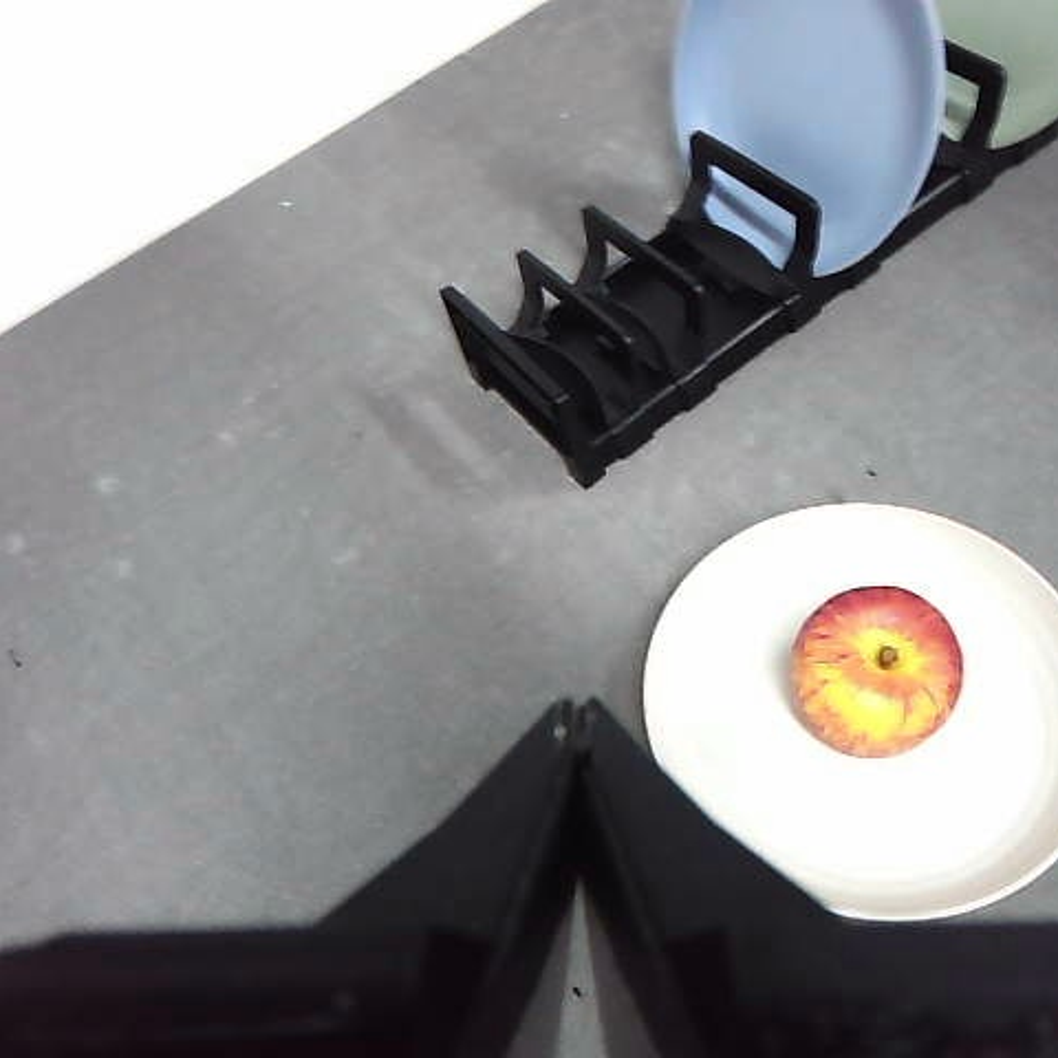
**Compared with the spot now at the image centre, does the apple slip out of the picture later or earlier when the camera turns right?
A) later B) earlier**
A) later

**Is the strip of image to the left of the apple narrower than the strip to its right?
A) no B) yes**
A) no

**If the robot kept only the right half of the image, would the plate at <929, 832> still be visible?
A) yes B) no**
A) yes

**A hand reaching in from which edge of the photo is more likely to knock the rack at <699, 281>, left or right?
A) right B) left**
A) right

